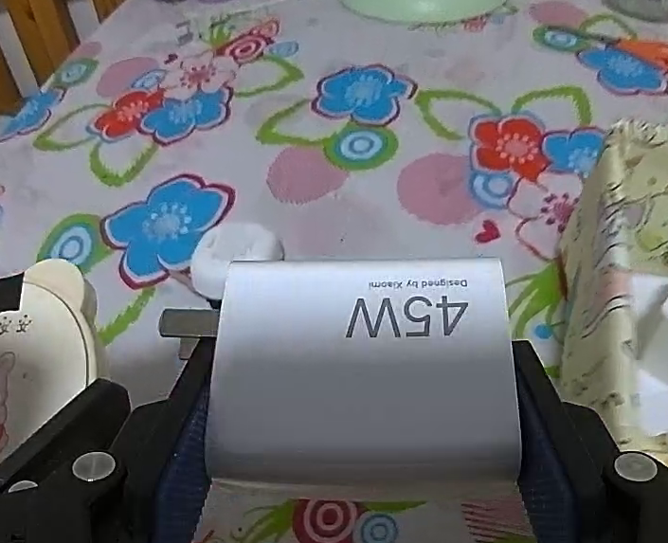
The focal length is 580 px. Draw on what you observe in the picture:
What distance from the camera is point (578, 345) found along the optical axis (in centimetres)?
20.3

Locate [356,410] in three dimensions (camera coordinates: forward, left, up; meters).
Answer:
(0.099, -0.004, -0.024)

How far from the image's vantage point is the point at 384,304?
4.28 inches

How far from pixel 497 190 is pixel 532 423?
26.9 centimetres

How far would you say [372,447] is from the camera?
3.78 inches

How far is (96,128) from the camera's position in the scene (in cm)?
43.5

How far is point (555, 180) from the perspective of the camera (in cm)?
34.2

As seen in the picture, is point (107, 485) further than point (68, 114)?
No

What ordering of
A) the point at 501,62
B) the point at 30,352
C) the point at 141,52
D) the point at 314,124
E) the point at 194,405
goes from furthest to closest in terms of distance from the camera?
the point at 141,52 > the point at 501,62 > the point at 314,124 > the point at 30,352 > the point at 194,405

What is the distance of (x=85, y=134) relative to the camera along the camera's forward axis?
0.431 meters

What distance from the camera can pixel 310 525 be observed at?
0.749 feet

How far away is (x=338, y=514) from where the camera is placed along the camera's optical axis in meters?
0.230

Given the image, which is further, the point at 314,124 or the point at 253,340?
the point at 314,124

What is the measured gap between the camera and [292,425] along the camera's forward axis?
99mm

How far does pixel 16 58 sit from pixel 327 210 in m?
0.735

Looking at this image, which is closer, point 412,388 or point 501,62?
point 412,388

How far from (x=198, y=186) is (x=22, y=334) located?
0.776 feet

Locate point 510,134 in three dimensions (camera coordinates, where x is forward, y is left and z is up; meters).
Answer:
(0.376, -0.119, 0.092)

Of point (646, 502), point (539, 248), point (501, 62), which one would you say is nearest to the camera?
point (646, 502)

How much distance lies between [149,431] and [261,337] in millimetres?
28

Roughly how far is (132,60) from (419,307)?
0.490 meters

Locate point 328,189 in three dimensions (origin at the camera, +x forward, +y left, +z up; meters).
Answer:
(0.356, 0.004, 0.050)

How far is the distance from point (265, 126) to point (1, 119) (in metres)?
0.406
